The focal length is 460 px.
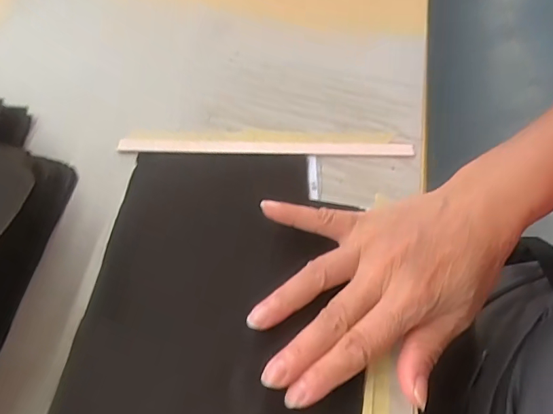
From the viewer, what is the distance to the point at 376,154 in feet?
1.133

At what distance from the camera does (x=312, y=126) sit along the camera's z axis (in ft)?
1.176

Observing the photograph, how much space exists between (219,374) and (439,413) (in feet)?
0.618

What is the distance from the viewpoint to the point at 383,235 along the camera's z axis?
278 millimetres

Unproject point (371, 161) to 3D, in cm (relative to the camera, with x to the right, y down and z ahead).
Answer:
(7.1, -3.4, 34.3)

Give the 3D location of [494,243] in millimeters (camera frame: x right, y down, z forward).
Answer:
(127, 21, 268)

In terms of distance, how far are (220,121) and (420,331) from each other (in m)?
0.210

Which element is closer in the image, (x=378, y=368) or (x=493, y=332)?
(x=378, y=368)

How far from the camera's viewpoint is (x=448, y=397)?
1.176 feet

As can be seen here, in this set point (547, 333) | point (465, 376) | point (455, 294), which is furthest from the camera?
point (465, 376)

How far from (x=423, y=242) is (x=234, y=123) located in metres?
0.172

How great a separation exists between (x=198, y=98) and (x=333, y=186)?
5.16 inches

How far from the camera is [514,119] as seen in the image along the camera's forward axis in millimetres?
1603

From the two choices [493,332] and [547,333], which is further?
[493,332]

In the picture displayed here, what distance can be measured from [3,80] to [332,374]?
409 mm

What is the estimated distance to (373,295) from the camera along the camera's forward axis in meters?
0.263

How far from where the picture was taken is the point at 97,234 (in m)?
0.307

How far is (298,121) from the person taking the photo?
1.180 ft

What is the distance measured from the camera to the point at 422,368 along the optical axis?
257 mm

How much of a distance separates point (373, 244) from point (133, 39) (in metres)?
0.344

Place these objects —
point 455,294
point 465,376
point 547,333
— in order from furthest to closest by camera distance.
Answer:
point 465,376, point 547,333, point 455,294

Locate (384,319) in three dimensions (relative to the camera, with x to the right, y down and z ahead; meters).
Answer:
(0.060, 0.063, 0.256)
